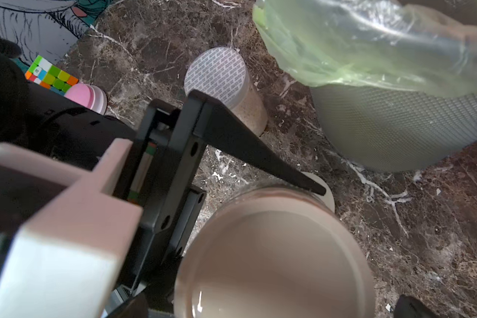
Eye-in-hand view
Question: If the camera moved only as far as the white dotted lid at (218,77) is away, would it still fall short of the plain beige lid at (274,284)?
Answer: No

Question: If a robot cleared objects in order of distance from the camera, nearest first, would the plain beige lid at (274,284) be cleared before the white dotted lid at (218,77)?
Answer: Yes

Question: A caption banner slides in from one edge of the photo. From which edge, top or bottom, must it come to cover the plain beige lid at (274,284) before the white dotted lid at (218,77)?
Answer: Bottom

